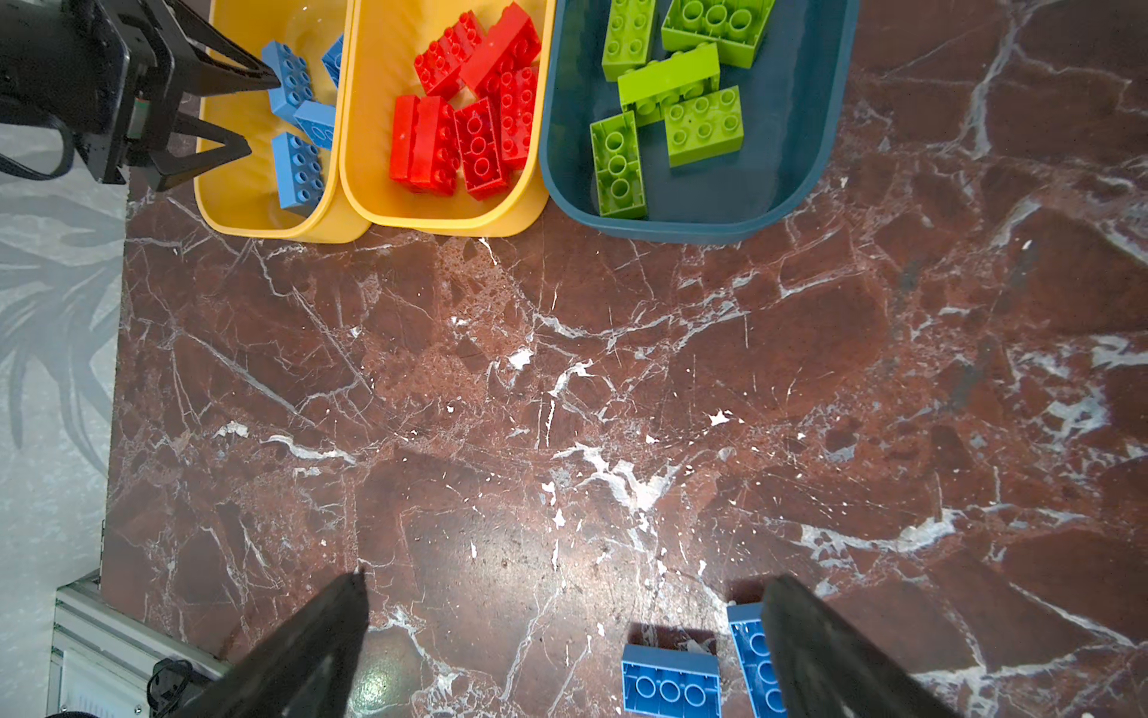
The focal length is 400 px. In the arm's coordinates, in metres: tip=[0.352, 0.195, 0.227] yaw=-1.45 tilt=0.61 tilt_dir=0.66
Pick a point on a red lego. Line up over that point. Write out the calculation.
Red lego: at (508, 51)
Where the gripper would land: (653, 447)
Gap right in the image: about -0.100 m
Gap up in the image: about 0.280 m
Image right, in the arm's axes = (cos(yaw), sin(yaw)) = (cos(-1.45), sin(-1.45)) = (0.121, -0.993)
Image up, in the arm's axes = (-sin(yaw), cos(yaw)) = (0.993, 0.121)
Move = gap right * image right + gap up * image up = -0.100 * (0.121, -0.993) + 0.280 * (0.993, 0.121) = (0.266, 0.133) m
Goal = tip + move = (0.352, 0.195) + (0.266, 0.133) = (0.618, 0.328) m
Distance to move = sqrt(0.266^2 + 0.133^2) = 0.297 m
Lined up already (within 0.02 m)? 0.297 >= 0.02, so no
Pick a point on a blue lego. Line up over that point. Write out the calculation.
Blue lego: at (671, 681)
Where the gripper would land: (653, 447)
Gap right in the image: about 0.012 m
Gap up in the image: about -0.142 m
Image right, in the arm's axes = (cos(yaw), sin(yaw)) = (cos(-1.45), sin(-1.45)) = (0.121, -0.993)
Image up, in the arm's axes = (-sin(yaw), cos(yaw)) = (0.993, 0.121)
Move = gap right * image right + gap up * image up = 0.012 * (0.121, -0.993) + (-0.142) * (0.993, 0.121) = (-0.140, -0.029) m
Goal = tip + move = (0.352, 0.195) + (-0.140, -0.029) = (0.212, 0.166) m
Distance to move = sqrt((-0.140)^2 + (-0.029)^2) = 0.143 m
Lined up already (within 0.02 m)? 0.143 >= 0.02, so no
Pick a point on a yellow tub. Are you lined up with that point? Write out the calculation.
Yellow tub: at (392, 31)
Where the gripper would land: (653, 447)
Gap right in the image: about -0.202 m
Gap up in the image: about 0.318 m
Image right, in the arm's axes = (cos(yaw), sin(yaw)) = (cos(-1.45), sin(-1.45)) = (0.121, -0.993)
Image up, in the arm's axes = (-sin(yaw), cos(yaw)) = (0.993, 0.121)
Move = gap right * image right + gap up * image up = -0.202 * (0.121, -0.993) + 0.318 * (0.993, 0.121) = (0.291, 0.239) m
Goal = tip + move = (0.352, 0.195) + (0.291, 0.239) = (0.643, 0.434) m
Distance to move = sqrt(0.291^2 + 0.239^2) = 0.377 m
Lined up (within 0.02 m)? 0.377 >= 0.02, so no
